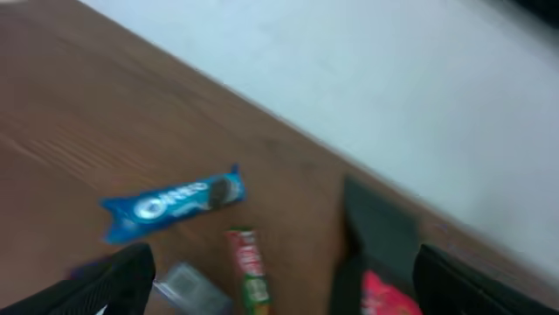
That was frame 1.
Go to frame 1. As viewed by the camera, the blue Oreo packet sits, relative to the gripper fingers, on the left.
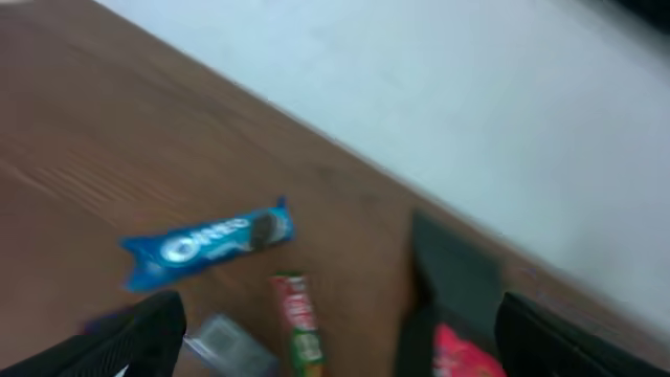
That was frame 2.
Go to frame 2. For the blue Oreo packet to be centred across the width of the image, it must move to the right.
